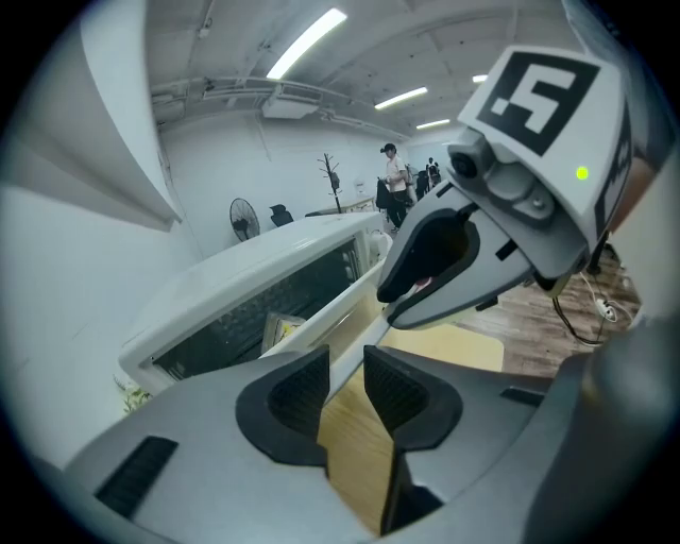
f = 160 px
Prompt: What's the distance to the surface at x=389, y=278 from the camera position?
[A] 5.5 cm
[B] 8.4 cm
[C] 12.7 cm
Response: [C]

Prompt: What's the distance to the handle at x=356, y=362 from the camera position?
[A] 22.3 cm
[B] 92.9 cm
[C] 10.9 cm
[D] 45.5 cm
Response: [C]

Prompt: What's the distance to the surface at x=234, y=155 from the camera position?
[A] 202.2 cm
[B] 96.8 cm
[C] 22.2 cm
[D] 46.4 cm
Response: [A]

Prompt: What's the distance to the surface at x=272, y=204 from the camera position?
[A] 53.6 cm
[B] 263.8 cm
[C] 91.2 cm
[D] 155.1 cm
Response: [B]

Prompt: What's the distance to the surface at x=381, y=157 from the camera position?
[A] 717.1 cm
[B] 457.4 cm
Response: [B]

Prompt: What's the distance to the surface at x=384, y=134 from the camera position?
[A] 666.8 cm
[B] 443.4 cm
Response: [B]

